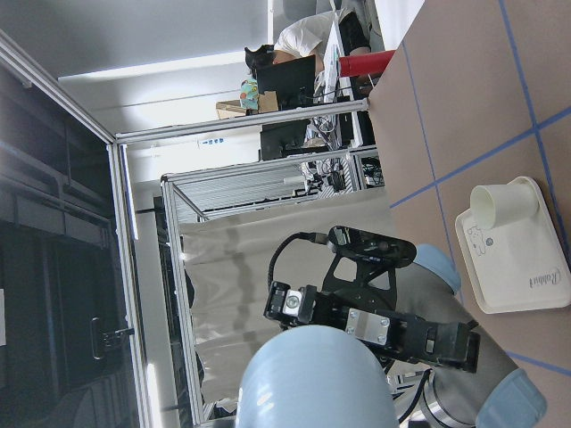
### does the point at (436,59) sit further than 60cm away from the lens
Yes or no?
yes

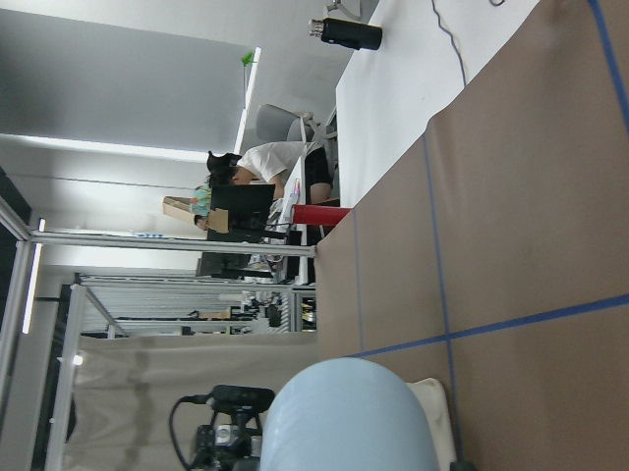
### does the point at (573,86) sit further than 80cm away from the lens
Yes or no?
no

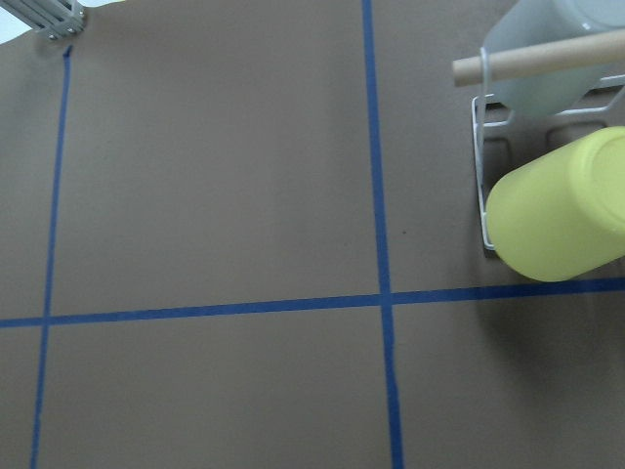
### does the point at (311,31) sit further than 80cm away from the lens
Yes or no?
no

